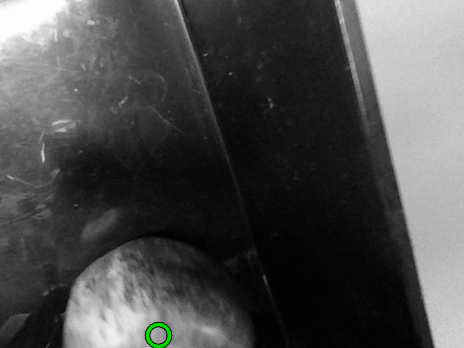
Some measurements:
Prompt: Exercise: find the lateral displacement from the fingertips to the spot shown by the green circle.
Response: 7 millimetres right.

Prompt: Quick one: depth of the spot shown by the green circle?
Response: ~113 millimetres.

